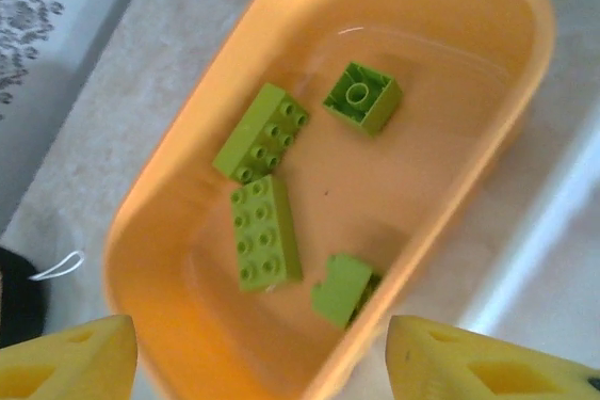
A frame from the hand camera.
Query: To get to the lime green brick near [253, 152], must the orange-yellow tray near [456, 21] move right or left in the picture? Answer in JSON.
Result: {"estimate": "left"}
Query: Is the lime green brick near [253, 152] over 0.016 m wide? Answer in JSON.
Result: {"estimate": true}
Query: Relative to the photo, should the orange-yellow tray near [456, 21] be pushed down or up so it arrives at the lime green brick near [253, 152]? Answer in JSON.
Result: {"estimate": "down"}
